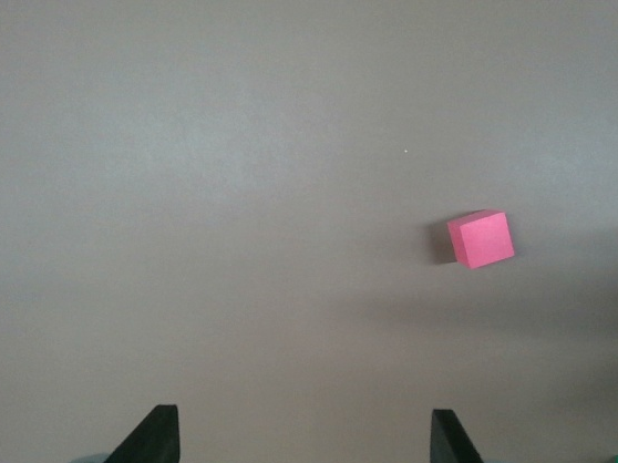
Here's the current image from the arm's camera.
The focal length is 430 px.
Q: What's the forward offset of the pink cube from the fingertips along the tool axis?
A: Approximately 38.9 cm.
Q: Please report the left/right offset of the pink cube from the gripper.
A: 19.7 cm right.
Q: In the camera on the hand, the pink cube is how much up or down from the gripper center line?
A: 7.3 cm up.
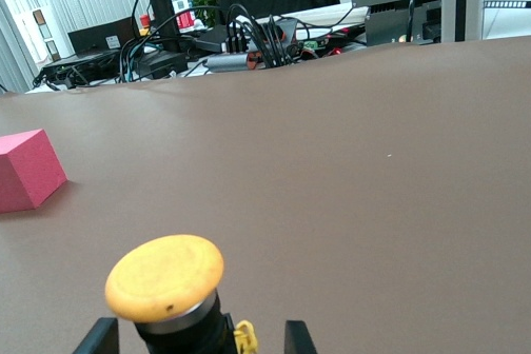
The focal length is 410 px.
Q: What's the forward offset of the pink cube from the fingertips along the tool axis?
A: Approximately 21.1 cm.
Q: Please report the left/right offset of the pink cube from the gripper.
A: 18.3 cm left.
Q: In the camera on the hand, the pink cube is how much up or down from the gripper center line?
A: 6.7 cm up.
